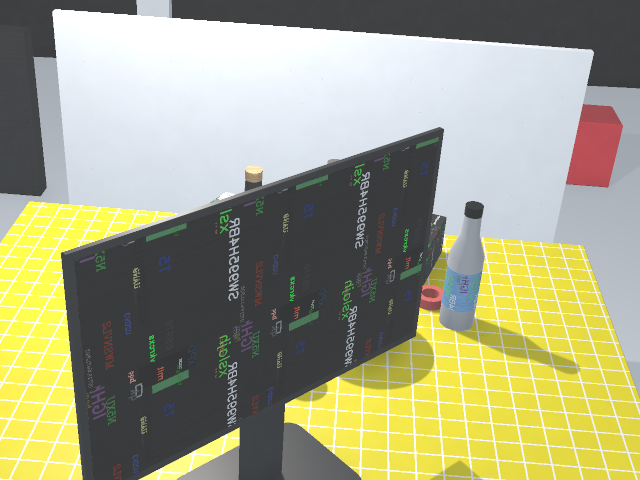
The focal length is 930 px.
Prompt: Of the spot at pixel [83, 190] and the bottle at pixel [463, 272], which has the smaller depth? Tell me briefly.
Response: The bottle at pixel [463, 272] is closer to the camera.

Prompt: If I drew a straight line from the spot at pixel [322, 366] to the bottle at pixel [463, 272], how long would it be? Answer in m. Tell me briefly.
Response: 0.42 m

Prompt: Order the spot at pixel [454, 223] and the spot at pixel [568, 361] by distance to the camera: which is closest? Tell me briefly.
Response: That would be the spot at pixel [568, 361].

Prompt: In this picture, how far from the camera is the spot at pixel [58, 254]? Answer in m. Tell me briefly.
Response: 1.74 m from the camera.

Prompt: Where along the depth axis is the spot at pixel [322, 366], counting from the camera? Answer in m. Tell me briefly.
Response: About 1.22 m from the camera.

Prompt: Depth check: is the spot at pixel [121, 26] in front of the spot at pixel [609, 385] from the camera's point of view? (yes/no)
Response: No

Prompt: Find the real distance, not the image one, between the spot at pixel [58, 254] and the spot at pixel [568, 361]. Answer in m. Tell me briefly.
Response: That's roughly 0.94 m.

